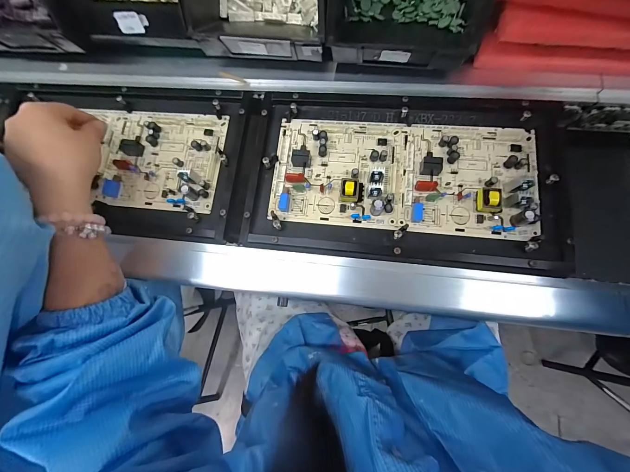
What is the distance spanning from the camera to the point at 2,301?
0.613 feet

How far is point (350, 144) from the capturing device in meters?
0.333

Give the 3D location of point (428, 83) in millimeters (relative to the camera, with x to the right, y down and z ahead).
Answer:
(135, -181, 332)

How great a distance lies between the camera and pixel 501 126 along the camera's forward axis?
321 mm

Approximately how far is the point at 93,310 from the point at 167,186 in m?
0.157

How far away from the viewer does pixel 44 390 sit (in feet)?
0.725

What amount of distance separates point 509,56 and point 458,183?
0.514ft

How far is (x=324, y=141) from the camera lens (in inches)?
12.77

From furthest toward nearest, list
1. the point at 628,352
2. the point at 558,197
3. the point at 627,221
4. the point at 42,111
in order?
1. the point at 628,352
2. the point at 627,221
3. the point at 558,197
4. the point at 42,111

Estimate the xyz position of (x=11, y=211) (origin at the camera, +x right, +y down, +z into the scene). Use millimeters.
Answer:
(-204, -16, 188)

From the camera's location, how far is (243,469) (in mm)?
203

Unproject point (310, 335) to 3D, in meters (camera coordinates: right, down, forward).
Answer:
(-0.007, 0.167, 0.468)

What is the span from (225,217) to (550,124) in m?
0.377

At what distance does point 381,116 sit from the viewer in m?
0.337

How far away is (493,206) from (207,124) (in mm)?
343

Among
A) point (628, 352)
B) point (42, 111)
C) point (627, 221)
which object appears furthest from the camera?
point (628, 352)

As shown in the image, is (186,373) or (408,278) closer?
(186,373)

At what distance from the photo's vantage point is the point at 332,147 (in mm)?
333

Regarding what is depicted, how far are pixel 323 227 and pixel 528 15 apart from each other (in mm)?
300

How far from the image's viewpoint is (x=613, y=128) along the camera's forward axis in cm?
34.3

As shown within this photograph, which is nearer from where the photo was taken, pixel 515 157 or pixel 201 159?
pixel 515 157

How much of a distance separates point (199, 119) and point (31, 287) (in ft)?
0.808

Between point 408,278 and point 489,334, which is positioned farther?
point 408,278
